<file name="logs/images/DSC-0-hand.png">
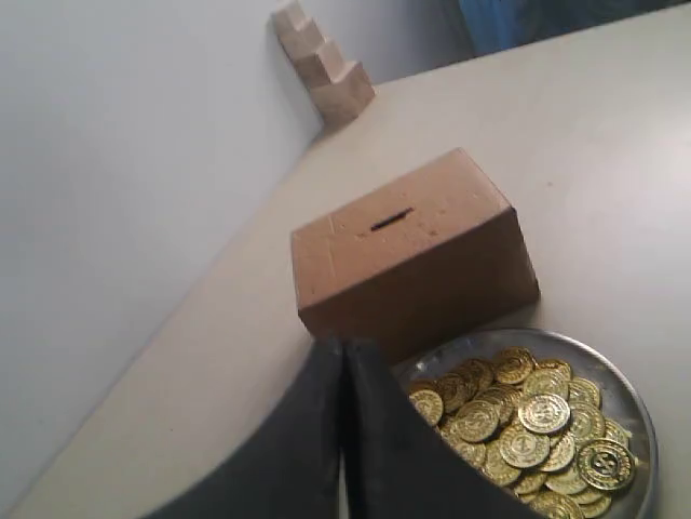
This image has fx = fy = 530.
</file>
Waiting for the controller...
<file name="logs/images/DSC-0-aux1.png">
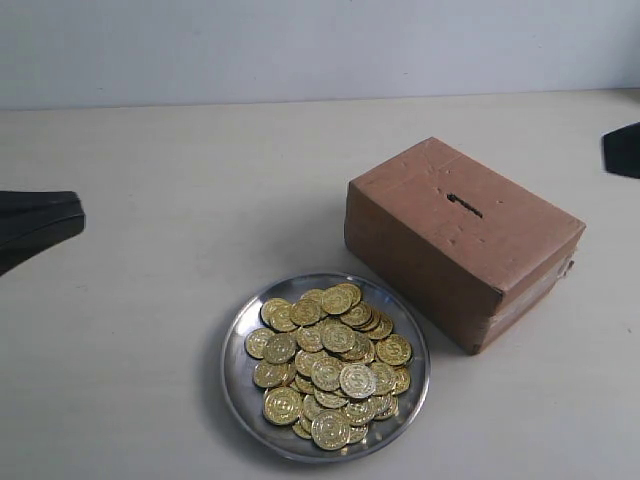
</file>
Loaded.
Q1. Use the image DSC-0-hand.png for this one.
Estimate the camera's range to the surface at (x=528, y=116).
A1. 0.708 m

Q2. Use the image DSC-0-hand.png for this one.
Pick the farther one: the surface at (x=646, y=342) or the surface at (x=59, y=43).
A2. The surface at (x=59, y=43)

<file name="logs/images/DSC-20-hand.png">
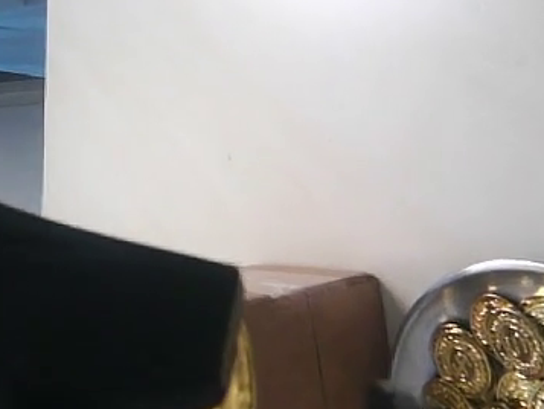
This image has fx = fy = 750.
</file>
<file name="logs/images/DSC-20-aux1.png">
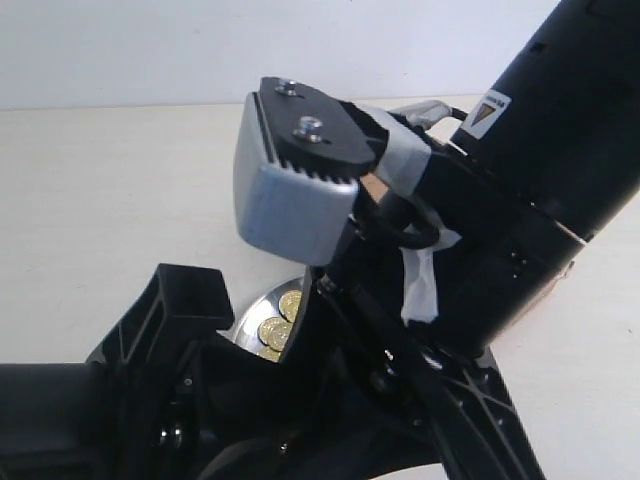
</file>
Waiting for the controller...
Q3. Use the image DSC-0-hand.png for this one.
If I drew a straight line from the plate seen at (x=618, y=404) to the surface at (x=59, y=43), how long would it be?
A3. 0.664 m

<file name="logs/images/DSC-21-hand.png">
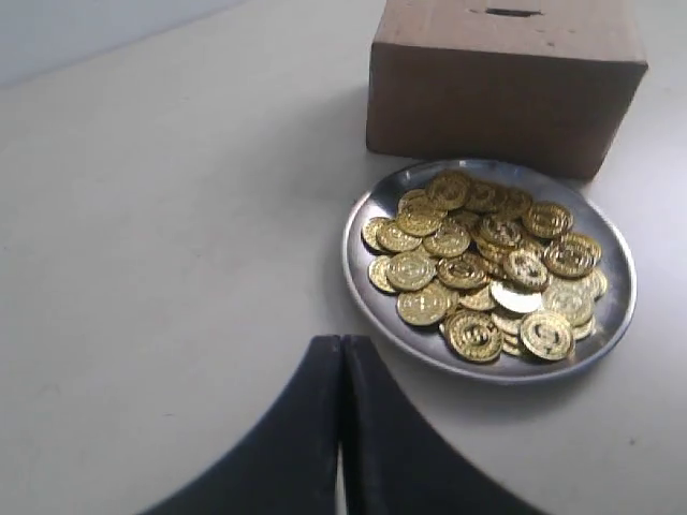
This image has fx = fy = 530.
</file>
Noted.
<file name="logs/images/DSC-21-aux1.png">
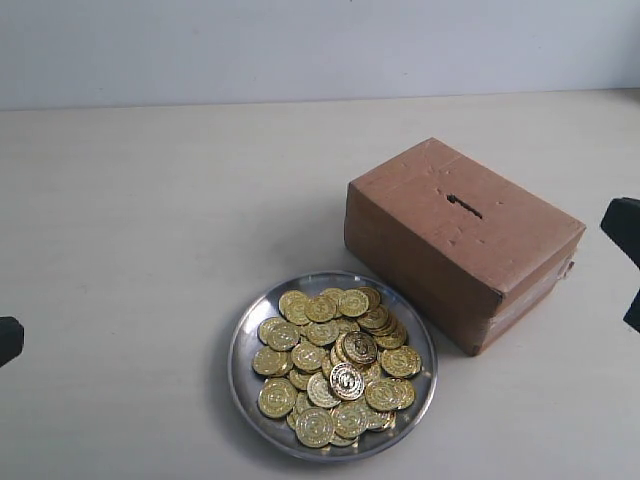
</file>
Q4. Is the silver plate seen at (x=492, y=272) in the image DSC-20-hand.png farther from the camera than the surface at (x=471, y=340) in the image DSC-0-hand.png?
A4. No

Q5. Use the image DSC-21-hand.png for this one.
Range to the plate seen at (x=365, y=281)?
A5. 0.362 m

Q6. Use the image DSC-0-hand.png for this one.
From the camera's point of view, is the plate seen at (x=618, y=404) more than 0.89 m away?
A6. No

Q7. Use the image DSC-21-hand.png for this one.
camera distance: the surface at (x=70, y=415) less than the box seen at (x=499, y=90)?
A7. Yes

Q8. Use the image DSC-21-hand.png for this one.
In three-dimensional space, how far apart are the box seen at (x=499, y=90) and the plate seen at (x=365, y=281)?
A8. 0.178 m

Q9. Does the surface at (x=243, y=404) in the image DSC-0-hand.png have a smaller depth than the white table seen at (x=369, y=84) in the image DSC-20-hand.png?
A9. No

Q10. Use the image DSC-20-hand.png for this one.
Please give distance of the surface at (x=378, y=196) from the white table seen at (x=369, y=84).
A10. 0.061 m

